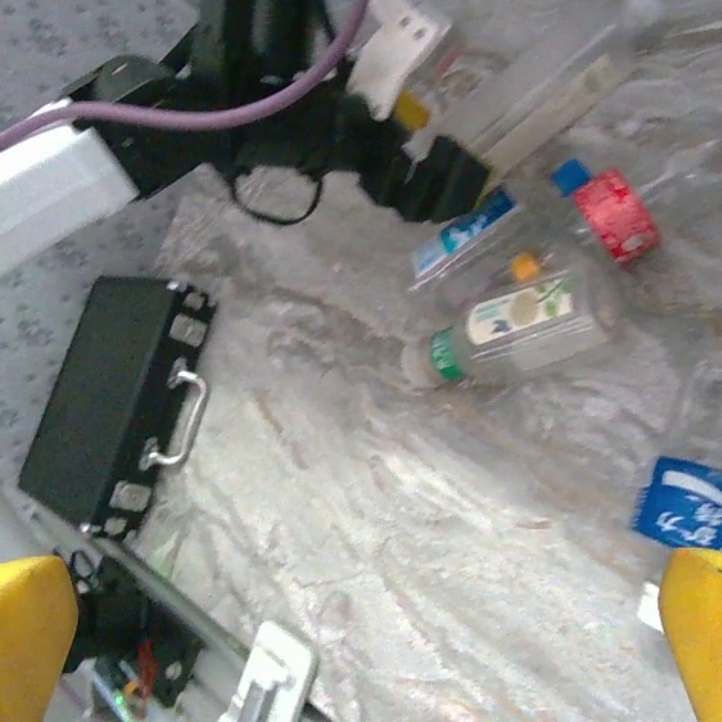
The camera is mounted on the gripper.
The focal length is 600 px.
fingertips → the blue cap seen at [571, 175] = 0.41 m
